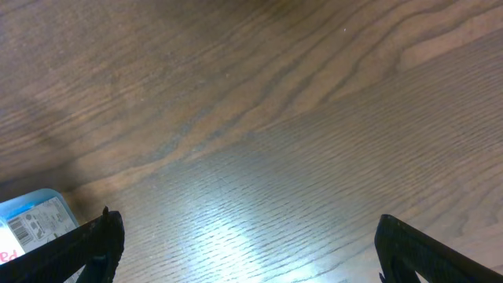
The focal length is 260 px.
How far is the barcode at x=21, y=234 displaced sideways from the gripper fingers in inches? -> 7.3 in to the left
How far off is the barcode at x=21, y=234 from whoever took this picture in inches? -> 8.1 in
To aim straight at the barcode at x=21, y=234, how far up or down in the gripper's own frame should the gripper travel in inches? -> 3.3 in down
